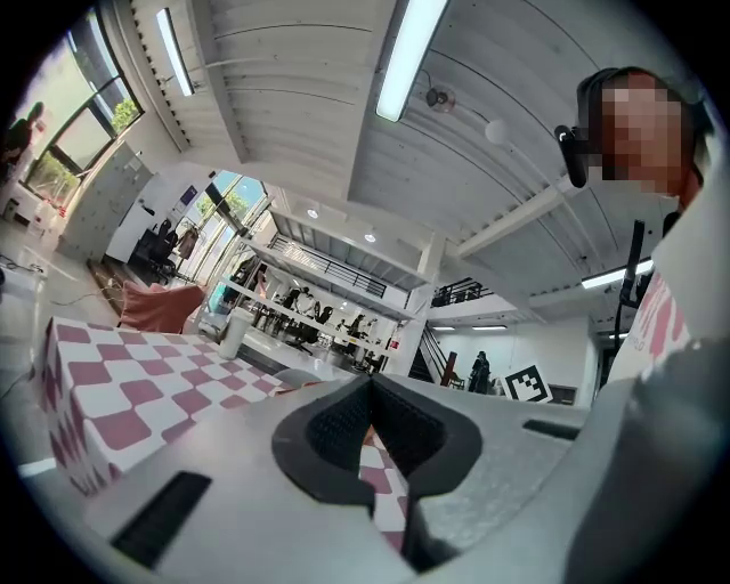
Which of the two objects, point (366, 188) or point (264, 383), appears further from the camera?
point (366, 188)

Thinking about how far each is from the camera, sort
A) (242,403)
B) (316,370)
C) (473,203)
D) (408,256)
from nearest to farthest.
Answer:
1. (242,403)
2. (316,370)
3. (473,203)
4. (408,256)

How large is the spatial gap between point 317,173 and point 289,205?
5.74 m

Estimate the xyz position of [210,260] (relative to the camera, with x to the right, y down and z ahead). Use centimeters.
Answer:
(-534.2, -99.0, 467.2)

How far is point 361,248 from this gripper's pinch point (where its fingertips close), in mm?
1647

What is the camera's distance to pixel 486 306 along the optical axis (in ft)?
13.16

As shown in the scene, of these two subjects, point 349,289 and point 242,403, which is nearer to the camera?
point 242,403

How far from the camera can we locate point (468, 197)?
68.34 inches

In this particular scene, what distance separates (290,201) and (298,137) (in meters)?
6.06

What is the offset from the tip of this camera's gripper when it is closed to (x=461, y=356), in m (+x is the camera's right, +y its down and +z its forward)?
(3.135, 2.172, 4.970)

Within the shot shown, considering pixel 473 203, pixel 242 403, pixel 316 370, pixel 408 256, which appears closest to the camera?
pixel 242 403

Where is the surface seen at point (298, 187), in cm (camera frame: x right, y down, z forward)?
(-102.2, -153.2, 226.8)

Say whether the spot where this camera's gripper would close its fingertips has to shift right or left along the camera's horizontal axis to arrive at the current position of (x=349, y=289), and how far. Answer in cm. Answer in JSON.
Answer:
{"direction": "left", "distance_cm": 16.4}

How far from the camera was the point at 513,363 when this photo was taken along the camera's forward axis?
11.154 ft

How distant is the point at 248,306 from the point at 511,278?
521.0 cm

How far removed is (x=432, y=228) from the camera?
2.48 metres

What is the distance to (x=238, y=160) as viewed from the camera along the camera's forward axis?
202.0cm

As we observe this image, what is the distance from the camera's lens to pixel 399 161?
1.67 m

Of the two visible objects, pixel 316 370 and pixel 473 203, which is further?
pixel 473 203

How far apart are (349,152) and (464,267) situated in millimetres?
2376

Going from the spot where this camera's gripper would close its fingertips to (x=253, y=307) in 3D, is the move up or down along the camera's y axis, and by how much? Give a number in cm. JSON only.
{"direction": "down", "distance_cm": 31.5}

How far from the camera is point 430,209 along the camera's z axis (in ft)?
7.09

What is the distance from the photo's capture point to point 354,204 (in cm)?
236.0

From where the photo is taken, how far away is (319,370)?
1539 millimetres

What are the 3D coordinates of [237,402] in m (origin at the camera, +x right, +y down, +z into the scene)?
(-0.327, 0.287, 0.331)

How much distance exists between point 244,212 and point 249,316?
7.04 m

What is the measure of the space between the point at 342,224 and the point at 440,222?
20.208 feet
